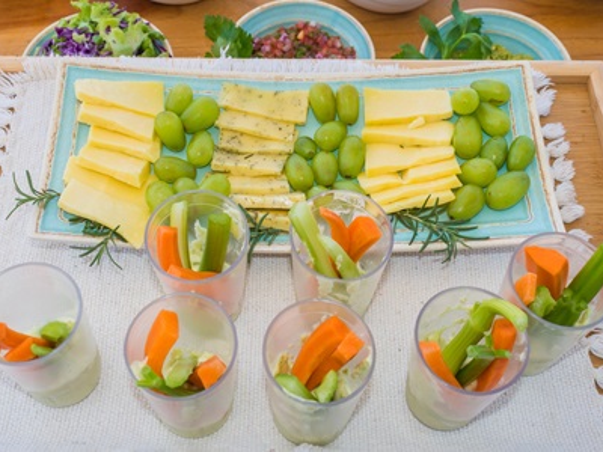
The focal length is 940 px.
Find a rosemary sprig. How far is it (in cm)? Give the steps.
Position in the image: (434, 228)
Opposite edges: (395, 213), (484, 238)
Apparent span = sqrt((484 - 395)**2 + (238 - 213)**2) = 92 px
Real span ~ 6.1 cm
Distance = focal length * real span / apparent span = 940 * 6.1 / 92 = 62.3 cm
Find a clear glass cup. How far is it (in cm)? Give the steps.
Position in the image: (30, 314)
Opposite edges: (3, 270), (82, 398)
Apparent span = sqrt((82 - 3)**2 + (398 - 270)**2) = 150 px
Real span ~ 8.9 cm
Distance = focal length * real span / apparent span = 940 * 8.9 / 150 = 55.8 cm
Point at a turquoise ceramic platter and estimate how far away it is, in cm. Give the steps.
Position in the image: (211, 83)
Opposite edges: (58, 128), (546, 160)
Apparent span = sqrt((546 - 58)**2 + (160 - 128)**2) = 489 px
Real span ~ 33.5 cm
Distance = focal length * real span / apparent span = 940 * 33.5 / 489 = 64.4 cm
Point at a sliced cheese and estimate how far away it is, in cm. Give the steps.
Position in the image: (122, 95)
Opposite edges: (74, 89), (162, 100)
Apparent span = sqrt((162 - 74)**2 + (100 - 89)**2) = 89 px
Real span ~ 6.2 cm
Distance = focal length * real span / apparent span = 940 * 6.2 / 89 = 65.5 cm
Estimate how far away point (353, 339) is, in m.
0.51
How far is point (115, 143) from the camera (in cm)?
63.8
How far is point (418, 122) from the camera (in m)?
0.65
